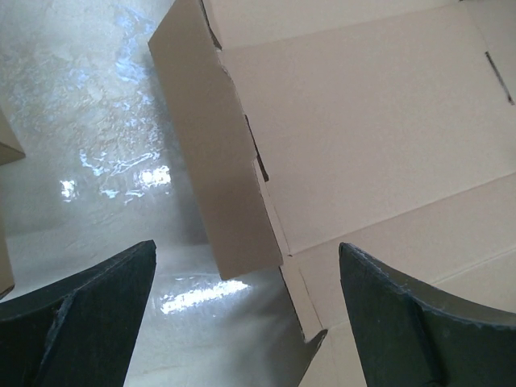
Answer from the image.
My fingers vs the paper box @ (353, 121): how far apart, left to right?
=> About 0.088 meters right, I think.
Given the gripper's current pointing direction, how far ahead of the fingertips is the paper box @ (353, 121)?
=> The paper box @ (353, 121) is 0.151 meters ahead.
